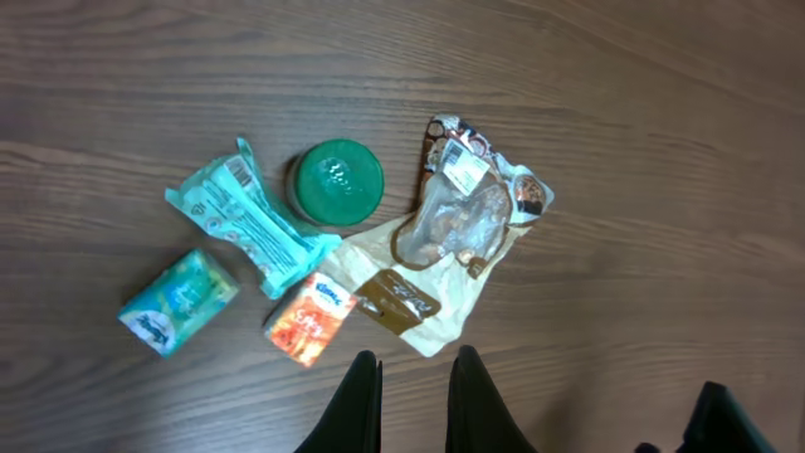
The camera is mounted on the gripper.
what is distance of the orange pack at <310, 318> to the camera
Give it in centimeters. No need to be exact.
Roughly 36 cm

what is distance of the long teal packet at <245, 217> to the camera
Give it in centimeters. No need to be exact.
Roughly 33 cm

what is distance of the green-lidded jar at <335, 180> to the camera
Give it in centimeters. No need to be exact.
Roughly 30 cm

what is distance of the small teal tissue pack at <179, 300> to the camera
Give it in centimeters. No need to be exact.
Roughly 32 cm

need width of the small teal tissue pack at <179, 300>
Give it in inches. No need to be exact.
Roughly 2 in

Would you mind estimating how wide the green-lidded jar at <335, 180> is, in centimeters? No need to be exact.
Roughly 7 cm

